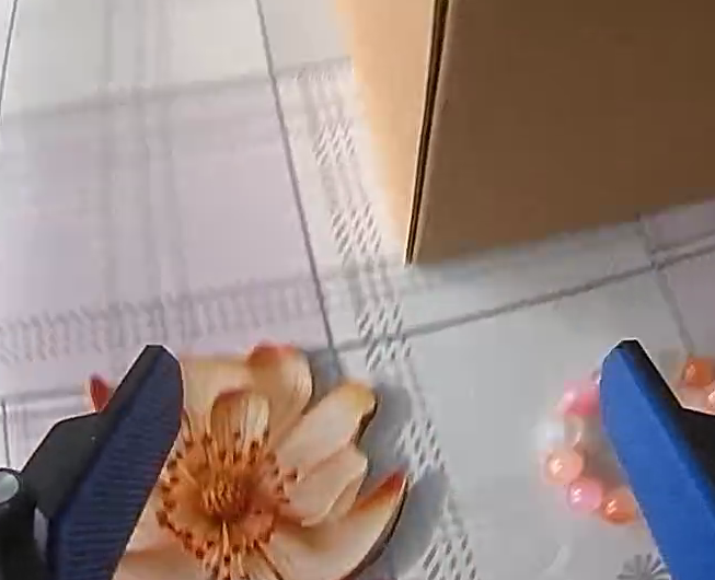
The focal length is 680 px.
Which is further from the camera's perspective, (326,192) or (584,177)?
(326,192)

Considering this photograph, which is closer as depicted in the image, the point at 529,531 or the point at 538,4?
the point at 538,4

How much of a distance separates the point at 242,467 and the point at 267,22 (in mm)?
156

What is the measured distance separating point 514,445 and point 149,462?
107 mm

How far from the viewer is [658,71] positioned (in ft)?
0.400

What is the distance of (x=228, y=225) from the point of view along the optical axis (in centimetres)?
19.7

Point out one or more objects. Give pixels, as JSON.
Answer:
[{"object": "pink bead bracelet", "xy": [571, 467]}]

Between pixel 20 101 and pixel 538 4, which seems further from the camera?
pixel 20 101

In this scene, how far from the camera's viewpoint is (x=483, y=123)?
130mm

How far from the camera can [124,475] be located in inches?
3.50

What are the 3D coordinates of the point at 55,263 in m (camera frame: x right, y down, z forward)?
(-0.092, -0.006, 0.190)

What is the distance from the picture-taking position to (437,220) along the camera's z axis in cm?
16.7

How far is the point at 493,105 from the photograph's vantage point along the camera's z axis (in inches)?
4.91

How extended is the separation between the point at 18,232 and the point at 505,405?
15.5 cm

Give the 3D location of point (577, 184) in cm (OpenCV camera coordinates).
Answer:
(5.6, -2.6, 16.4)

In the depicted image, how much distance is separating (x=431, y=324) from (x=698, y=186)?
92mm

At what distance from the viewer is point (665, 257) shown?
19.5 centimetres

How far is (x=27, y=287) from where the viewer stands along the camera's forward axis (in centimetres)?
18.6
